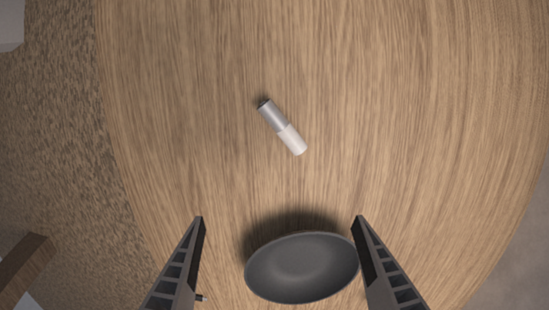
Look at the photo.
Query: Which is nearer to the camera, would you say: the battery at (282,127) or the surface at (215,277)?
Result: the battery at (282,127)
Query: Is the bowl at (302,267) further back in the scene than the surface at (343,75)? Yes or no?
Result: yes
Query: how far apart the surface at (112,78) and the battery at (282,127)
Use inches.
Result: 6.4 in
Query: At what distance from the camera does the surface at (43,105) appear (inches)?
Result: 28.7 in
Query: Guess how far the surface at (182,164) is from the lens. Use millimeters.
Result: 197 mm
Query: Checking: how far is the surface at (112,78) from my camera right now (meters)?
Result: 0.162 m
